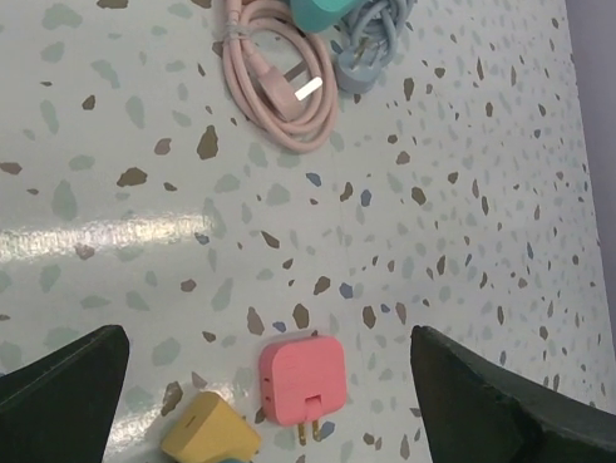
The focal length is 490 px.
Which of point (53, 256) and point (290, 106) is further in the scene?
point (290, 106)

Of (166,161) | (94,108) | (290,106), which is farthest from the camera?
(290,106)

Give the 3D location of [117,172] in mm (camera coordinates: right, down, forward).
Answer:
(-112, -34, 284)

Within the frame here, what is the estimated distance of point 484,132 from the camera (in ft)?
1.80

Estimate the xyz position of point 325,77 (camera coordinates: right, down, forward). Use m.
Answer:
(0.014, -0.122, 0.394)

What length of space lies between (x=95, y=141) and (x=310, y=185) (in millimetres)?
159

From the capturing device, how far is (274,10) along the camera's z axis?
36.2 centimetres

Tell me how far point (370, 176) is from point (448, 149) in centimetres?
12.3

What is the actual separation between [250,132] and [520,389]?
285mm

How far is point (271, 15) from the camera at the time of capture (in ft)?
1.21

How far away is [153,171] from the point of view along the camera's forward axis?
11.74 inches

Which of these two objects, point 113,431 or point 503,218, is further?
point 503,218

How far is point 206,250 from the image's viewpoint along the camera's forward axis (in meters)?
0.31

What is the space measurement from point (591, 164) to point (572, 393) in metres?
0.34

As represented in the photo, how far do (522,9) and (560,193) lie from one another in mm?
241

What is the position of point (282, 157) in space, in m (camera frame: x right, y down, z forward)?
(-0.019, -0.054, 0.364)

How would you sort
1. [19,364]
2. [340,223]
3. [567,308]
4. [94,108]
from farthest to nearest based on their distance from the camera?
[567,308], [340,223], [94,108], [19,364]

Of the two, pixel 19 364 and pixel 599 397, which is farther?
pixel 599 397

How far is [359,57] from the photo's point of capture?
401 mm

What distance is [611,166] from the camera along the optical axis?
2.382 feet

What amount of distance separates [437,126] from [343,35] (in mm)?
136

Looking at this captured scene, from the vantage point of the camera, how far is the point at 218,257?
12.60 inches

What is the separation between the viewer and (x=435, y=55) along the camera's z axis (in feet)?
1.66
